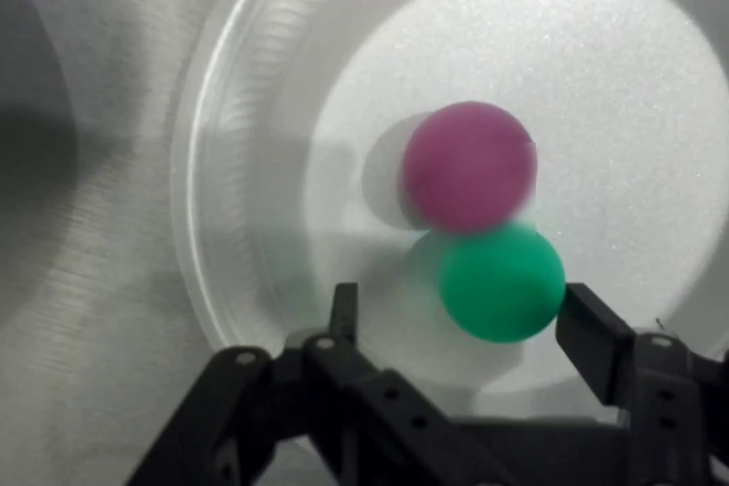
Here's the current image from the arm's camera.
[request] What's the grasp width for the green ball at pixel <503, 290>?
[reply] Maybe 3.9 centimetres.
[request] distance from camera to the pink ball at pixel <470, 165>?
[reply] 13.9 centimetres from the camera.
